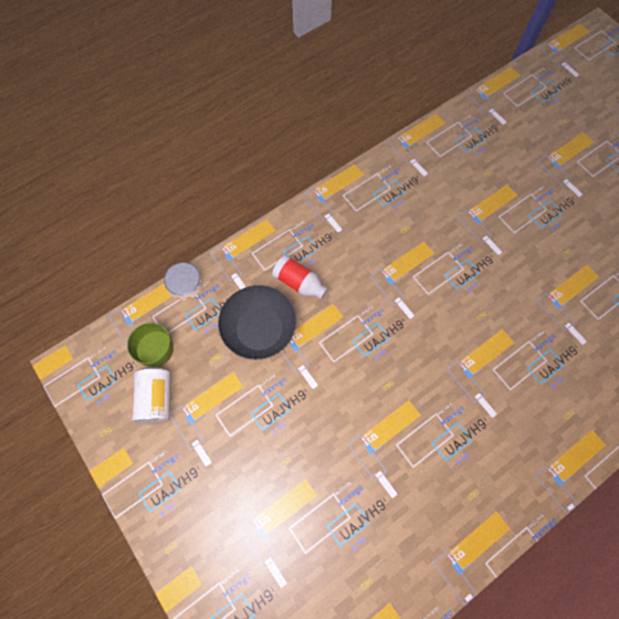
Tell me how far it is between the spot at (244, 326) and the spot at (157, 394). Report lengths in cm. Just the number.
24
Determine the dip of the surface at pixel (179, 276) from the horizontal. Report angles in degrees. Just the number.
0
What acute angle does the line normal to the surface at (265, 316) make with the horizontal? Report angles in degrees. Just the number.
90
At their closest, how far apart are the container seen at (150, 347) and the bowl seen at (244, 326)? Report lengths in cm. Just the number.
11
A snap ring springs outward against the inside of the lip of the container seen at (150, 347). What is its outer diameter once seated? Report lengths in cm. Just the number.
9
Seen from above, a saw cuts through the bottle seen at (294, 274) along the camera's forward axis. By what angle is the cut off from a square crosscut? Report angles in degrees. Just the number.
35
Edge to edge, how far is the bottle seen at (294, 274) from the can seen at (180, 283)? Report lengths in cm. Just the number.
17
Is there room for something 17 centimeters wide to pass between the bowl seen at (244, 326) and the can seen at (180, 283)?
nope
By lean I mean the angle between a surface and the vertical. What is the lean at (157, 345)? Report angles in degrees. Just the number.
90
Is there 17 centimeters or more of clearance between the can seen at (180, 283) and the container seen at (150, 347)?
nope
